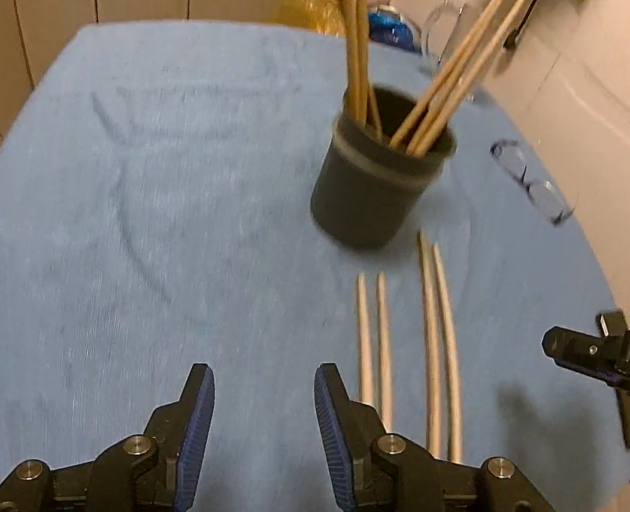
- Looking at this photo, what's the depth of the dark cup? A rough figure will do. Reply in plain English.
- Close to 22cm.
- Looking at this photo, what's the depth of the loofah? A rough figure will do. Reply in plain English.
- I can't tell, because I don't see any loofah.
